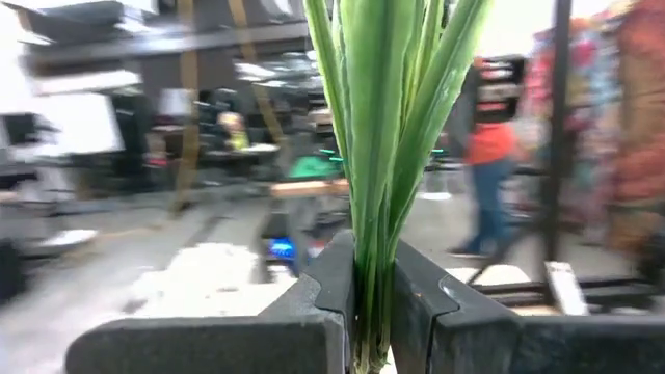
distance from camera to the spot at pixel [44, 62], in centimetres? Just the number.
386.8
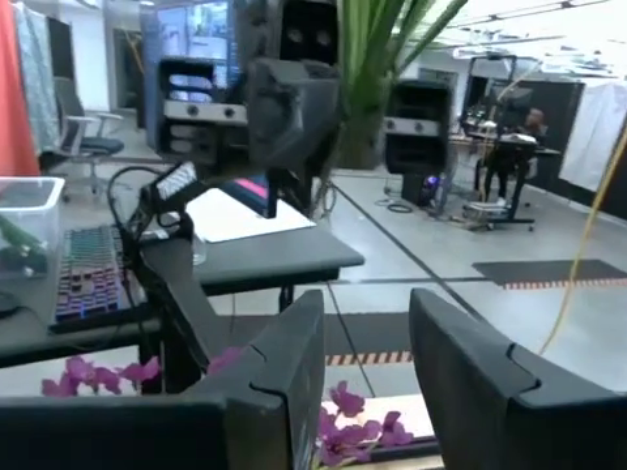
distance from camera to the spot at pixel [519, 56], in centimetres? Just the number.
456.3
